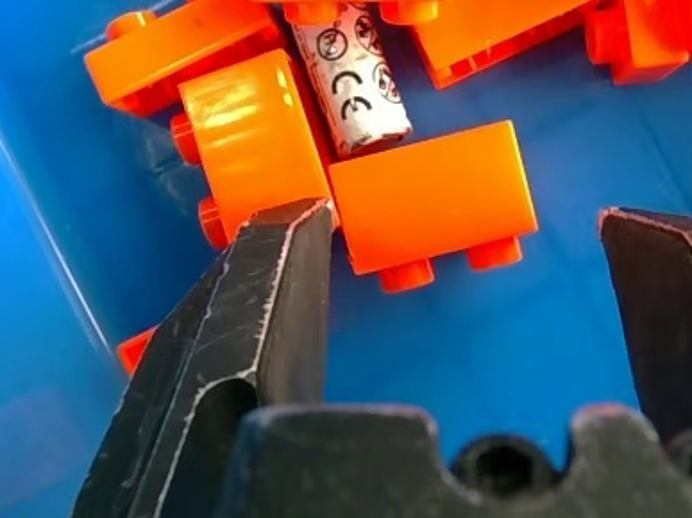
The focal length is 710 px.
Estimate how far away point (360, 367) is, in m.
0.123
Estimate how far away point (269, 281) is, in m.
0.076
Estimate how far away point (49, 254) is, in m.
0.120
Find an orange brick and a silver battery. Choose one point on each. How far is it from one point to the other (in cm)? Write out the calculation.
Orange brick: at (424, 200), depth ≈ 11.0 cm
Silver battery: at (342, 50), depth ≈ 11.3 cm
Gap across the image ≈ 2.7 cm
Depth gap = 11.3 − 11.0 = 0.3 cm
Straight-line distance = √(gap across the image² + depth gap²) = √(2.7² + 0.3²) = 2.7 cm
